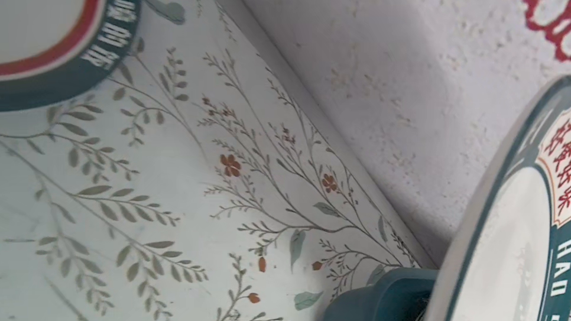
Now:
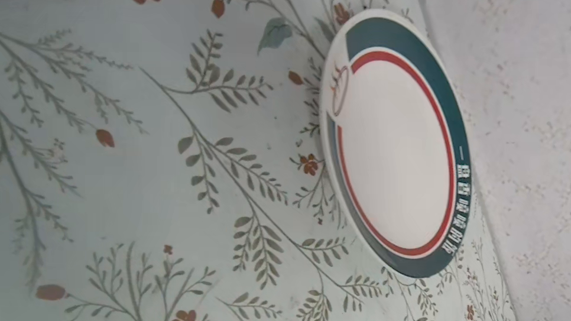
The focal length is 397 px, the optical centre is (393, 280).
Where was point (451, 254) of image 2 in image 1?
[106, 66]
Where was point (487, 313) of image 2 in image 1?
[274, 163]
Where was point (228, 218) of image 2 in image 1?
out of view
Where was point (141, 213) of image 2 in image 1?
out of view
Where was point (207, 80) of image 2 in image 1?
out of view
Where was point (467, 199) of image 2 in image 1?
out of view
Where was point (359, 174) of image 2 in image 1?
out of view
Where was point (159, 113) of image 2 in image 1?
out of view
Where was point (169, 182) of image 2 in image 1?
out of view
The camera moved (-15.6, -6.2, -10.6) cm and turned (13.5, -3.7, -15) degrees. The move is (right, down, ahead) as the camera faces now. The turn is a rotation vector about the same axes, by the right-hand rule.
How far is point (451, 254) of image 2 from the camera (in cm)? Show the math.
Match in image 1: (106, 66)
Lens distortion: small, but non-square pixels can throw off triangulation
Depth ≈ 33.6 cm
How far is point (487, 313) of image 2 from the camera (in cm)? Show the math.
Match in image 1: (274, 163)
Lens distortion: small, but non-square pixels can throw off triangulation
Depth ≈ 42.1 cm
